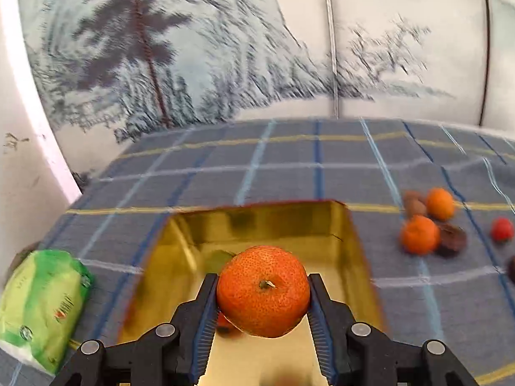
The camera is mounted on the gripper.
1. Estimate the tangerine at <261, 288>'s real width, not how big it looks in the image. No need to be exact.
0.04 metres.
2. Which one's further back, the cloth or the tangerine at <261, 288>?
The cloth.
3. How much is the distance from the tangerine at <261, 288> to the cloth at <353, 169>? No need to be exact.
0.33 metres.
